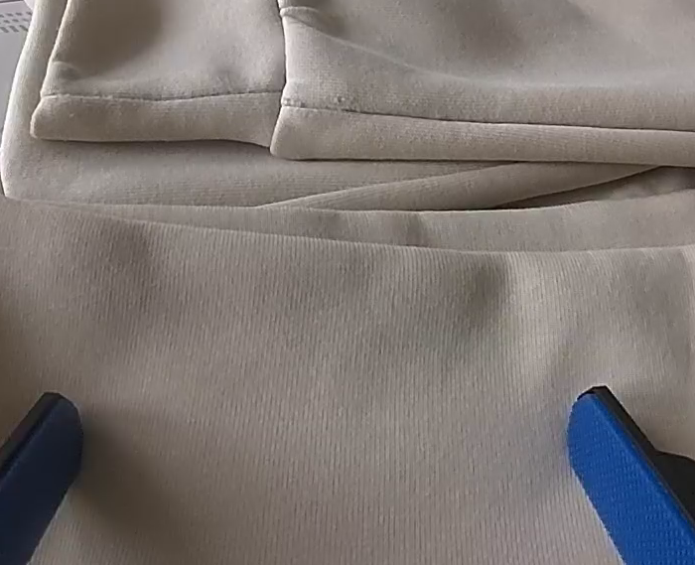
Input: Need the farther of the beige zip-up jacket located at (421, 17) and pixel (132, 264) from the camera. Use a full sentence.
Output: Of the two, the beige zip-up jacket located at (421, 17) and pixel (132, 264), the farther is the beige zip-up jacket located at (421, 17).
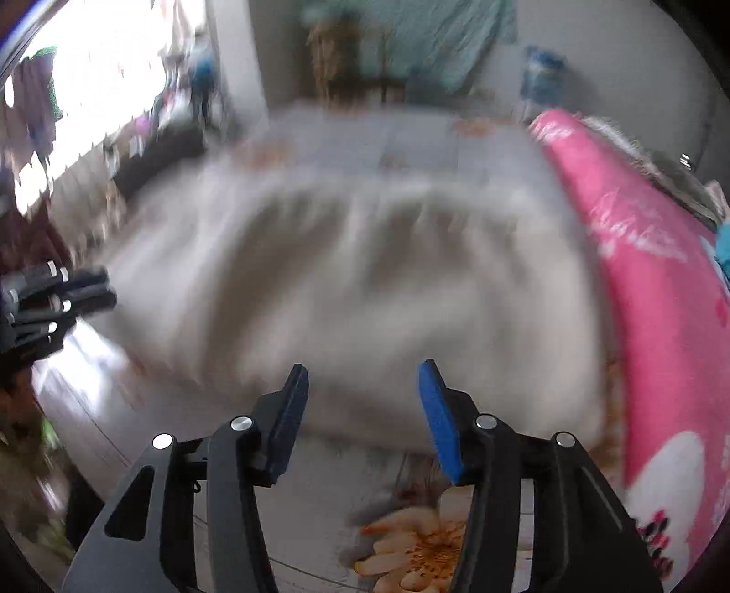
Input: Need the farther of pixel (198, 348) and pixel (223, 118) from the camera. Use a full sentence.
Output: Of the two, pixel (198, 348) and pixel (223, 118), the farther is pixel (223, 118).
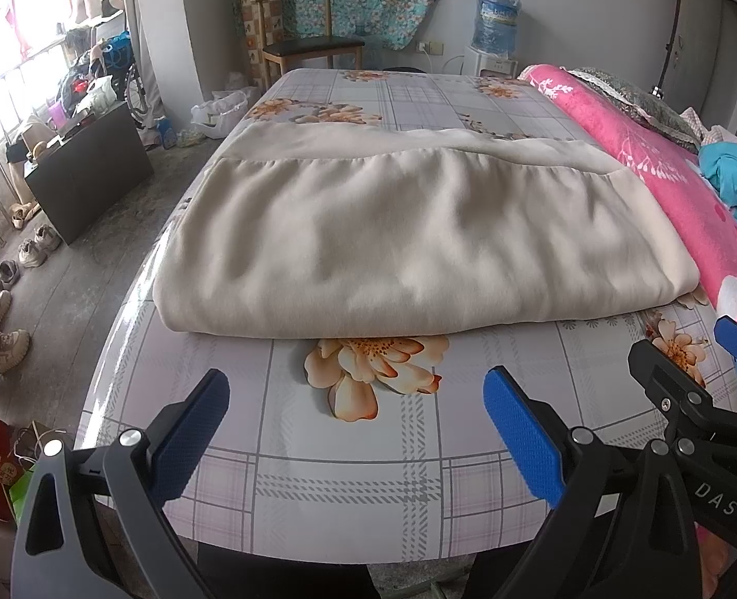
Input: Need the farther of the large beige garment located at (407, 234) and the chair located at (303, 47) from the camera. Use a full sentence.
Output: Of the two, the large beige garment located at (407, 234) and the chair located at (303, 47), the farther is the chair.
